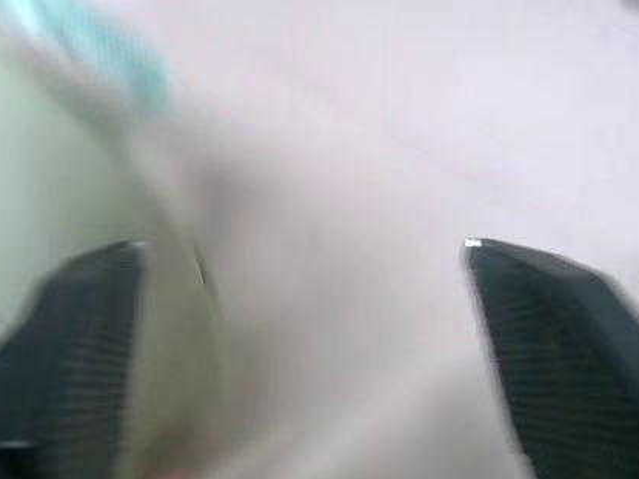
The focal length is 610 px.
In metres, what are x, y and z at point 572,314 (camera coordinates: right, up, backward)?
(0.030, -0.009, -0.078)

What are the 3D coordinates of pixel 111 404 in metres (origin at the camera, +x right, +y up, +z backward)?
(-0.027, -0.022, -0.078)

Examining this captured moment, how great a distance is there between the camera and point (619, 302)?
0.257ft

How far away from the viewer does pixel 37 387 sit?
61 millimetres

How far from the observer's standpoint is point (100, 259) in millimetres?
86

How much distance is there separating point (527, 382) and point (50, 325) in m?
0.06

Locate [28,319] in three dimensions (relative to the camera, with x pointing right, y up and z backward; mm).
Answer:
(-34, -10, -69)

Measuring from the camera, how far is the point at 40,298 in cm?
7.3

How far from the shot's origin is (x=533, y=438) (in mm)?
87

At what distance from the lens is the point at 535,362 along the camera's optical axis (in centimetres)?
8.6

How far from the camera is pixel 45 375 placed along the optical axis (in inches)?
2.46

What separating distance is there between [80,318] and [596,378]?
60 mm

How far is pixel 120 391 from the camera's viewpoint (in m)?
0.08

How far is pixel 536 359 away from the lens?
0.09m
